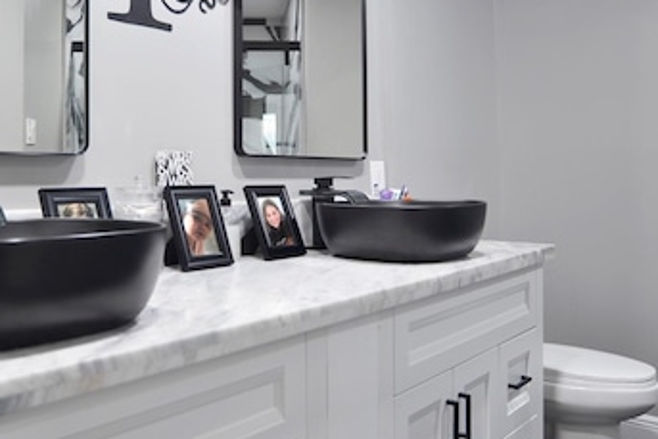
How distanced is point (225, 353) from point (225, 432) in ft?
0.42

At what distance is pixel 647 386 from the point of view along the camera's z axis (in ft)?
6.92

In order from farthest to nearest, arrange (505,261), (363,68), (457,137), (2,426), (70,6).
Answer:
(457,137), (363,68), (505,261), (70,6), (2,426)

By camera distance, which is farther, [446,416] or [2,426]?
[446,416]

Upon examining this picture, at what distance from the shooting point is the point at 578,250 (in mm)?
2829

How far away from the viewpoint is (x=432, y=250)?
1.55m

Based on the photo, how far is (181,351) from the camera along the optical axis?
80cm

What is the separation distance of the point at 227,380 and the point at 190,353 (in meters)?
0.11

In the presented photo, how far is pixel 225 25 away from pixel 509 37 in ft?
5.83

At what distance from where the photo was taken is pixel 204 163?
1611mm

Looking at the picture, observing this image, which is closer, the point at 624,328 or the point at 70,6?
the point at 70,6

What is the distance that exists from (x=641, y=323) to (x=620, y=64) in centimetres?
109

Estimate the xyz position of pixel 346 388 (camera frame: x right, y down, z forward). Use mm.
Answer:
(25, 302, 1131)

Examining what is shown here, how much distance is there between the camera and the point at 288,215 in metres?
1.71

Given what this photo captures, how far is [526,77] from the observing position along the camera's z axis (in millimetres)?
2929

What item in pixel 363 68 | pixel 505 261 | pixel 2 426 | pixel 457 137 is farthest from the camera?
pixel 457 137

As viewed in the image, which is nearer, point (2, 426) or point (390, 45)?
point (2, 426)

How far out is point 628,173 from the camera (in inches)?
106

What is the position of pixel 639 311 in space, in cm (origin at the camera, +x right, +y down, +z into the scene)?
(127, 37, 270)

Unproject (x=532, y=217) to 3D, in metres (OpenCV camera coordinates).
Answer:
(0.93, -0.02, 2.95)

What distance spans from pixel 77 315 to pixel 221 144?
959mm

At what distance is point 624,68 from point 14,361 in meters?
2.69

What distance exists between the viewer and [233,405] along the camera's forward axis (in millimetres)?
922
